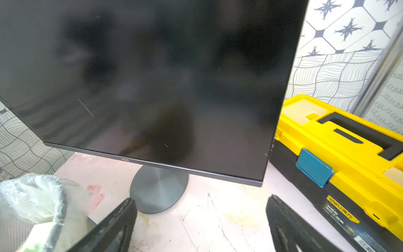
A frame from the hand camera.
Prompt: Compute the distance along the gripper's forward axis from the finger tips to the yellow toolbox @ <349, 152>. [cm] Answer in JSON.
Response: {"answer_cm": 15.7}

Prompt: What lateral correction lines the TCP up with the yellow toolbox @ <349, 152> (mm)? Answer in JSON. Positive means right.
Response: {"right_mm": 285}

